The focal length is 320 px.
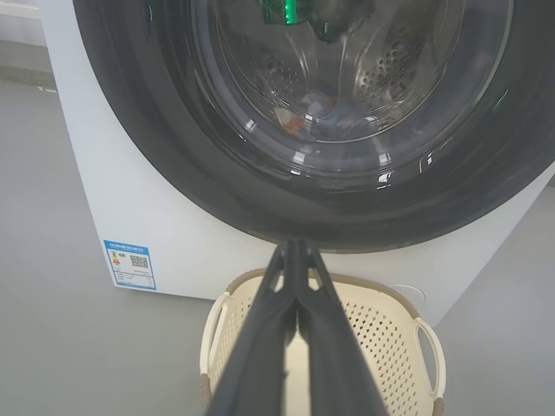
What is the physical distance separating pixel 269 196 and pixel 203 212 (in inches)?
4.32

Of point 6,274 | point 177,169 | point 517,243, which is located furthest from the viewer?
point 517,243

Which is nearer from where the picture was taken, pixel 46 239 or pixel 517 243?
pixel 46 239

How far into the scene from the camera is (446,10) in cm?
26.6

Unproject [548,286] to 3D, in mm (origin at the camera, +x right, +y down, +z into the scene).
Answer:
(661, 194, 712)

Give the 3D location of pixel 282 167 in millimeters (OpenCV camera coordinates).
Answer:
(6, -48, 374)

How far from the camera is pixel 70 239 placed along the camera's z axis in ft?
2.110

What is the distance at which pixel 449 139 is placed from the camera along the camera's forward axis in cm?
32.1

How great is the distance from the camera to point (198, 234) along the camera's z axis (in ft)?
1.513

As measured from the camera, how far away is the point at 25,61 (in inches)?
41.49

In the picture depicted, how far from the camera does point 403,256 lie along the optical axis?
1.484ft

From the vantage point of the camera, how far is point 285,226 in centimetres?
38.6

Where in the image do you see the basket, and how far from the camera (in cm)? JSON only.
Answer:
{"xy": [389, 341], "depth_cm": 48.3}

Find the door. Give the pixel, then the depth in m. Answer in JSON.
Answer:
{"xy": [539, 127], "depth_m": 0.275}

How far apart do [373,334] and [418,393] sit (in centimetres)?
12.0

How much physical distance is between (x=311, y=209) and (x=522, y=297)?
2.067 feet

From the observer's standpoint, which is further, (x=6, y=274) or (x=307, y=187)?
(x=6, y=274)

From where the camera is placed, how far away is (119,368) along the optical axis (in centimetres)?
47.1

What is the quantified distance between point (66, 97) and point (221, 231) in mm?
238
